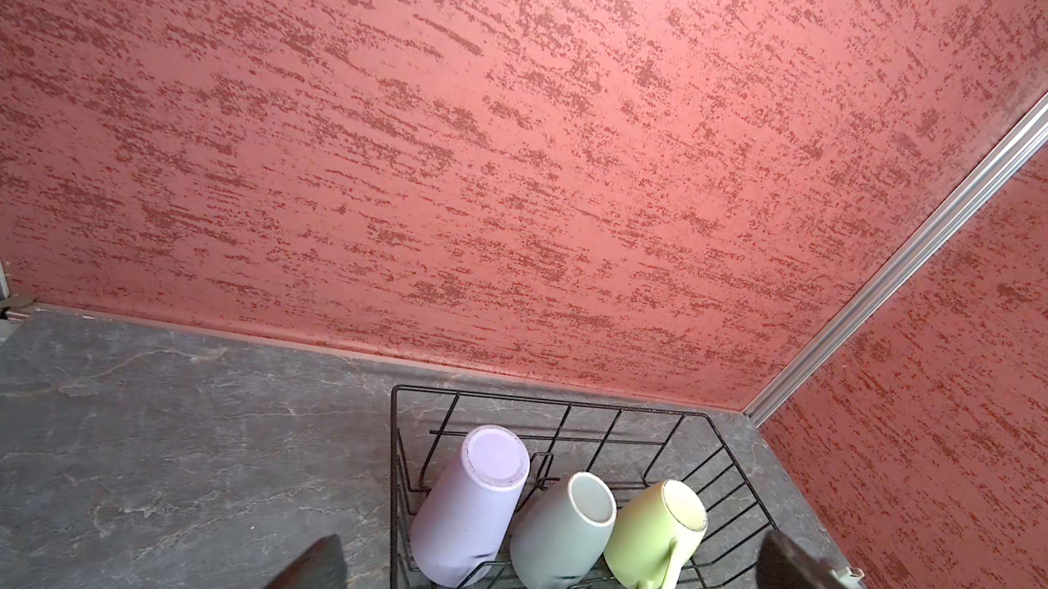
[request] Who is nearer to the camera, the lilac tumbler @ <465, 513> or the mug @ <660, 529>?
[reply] lilac tumbler
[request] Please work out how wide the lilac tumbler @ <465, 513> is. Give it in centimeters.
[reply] 7
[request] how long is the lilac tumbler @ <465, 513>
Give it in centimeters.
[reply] 14
